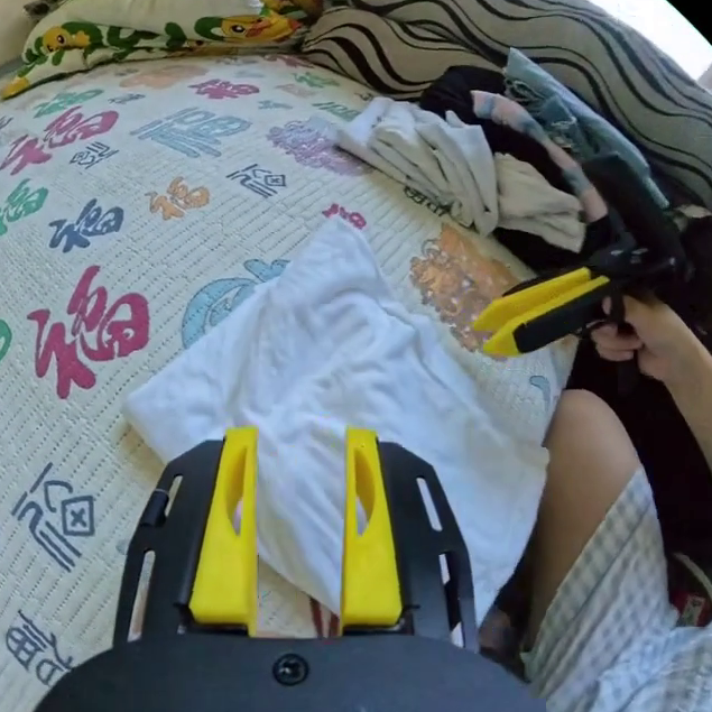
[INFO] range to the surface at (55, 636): 95 millimetres
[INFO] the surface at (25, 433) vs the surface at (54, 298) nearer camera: The surface at (25, 433)
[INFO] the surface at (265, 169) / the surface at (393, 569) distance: 424 millimetres
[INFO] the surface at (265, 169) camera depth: 355 millimetres
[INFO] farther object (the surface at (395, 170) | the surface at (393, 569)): The surface at (395, 170)
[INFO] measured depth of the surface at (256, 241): 298 millimetres
